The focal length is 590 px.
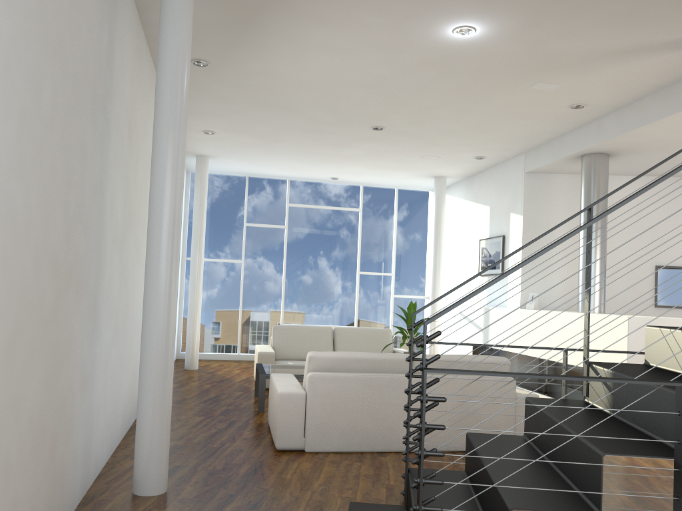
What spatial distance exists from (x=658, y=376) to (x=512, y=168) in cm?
435

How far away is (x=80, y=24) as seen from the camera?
2.07m

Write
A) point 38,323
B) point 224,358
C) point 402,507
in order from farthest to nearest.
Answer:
point 224,358, point 402,507, point 38,323

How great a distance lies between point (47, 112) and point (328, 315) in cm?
633

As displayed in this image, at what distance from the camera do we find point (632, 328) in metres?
3.84

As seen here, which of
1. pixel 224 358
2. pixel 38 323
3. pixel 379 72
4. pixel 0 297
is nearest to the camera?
pixel 0 297

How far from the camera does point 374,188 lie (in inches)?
320

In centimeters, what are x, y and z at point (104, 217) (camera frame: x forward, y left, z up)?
(265, 106, 24)

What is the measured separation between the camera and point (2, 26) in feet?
4.51

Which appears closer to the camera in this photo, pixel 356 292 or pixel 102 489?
pixel 102 489

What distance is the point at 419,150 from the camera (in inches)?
235

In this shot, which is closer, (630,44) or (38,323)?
(38,323)

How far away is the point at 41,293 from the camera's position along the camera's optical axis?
1.78 metres

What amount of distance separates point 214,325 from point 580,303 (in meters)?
4.54

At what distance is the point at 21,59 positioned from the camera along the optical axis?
1.51 m

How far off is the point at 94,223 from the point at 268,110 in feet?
8.94

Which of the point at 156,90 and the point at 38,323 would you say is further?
the point at 156,90

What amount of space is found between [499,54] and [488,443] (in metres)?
2.38

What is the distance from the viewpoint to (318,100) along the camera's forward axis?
4591 millimetres

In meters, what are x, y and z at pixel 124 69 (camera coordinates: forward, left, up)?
(2.92, 1.07, 1.00)

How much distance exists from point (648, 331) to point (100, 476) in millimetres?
2550

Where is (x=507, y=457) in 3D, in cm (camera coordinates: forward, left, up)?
(217, -61, -69)

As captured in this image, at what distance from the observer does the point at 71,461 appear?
2261mm
